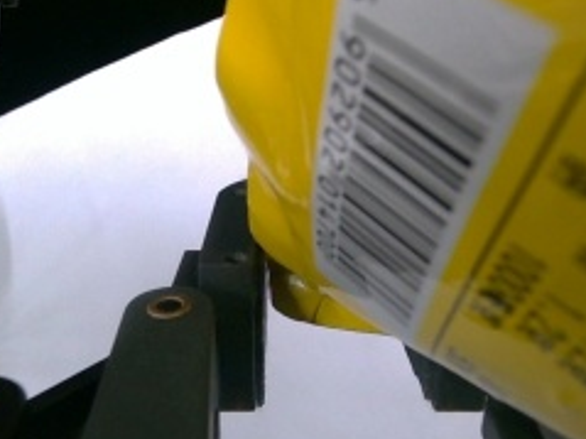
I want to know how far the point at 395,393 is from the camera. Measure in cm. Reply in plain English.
The distance between the lens and the point at 395,393 is 21 cm.
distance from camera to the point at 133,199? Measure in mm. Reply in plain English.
Along the camera's viewing axis, the point at 133,199 is 308 mm out.
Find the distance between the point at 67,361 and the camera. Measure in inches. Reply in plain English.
The distance between the lens and the point at 67,361 is 10 in.
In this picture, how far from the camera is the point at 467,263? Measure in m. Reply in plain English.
Looking through the camera, the point at 467,263 is about 0.05 m away.
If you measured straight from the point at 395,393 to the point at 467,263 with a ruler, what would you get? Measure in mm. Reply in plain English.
Straight-line distance, the point at 395,393 to the point at 467,263: 167 mm.
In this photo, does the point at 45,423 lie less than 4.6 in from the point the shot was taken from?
yes
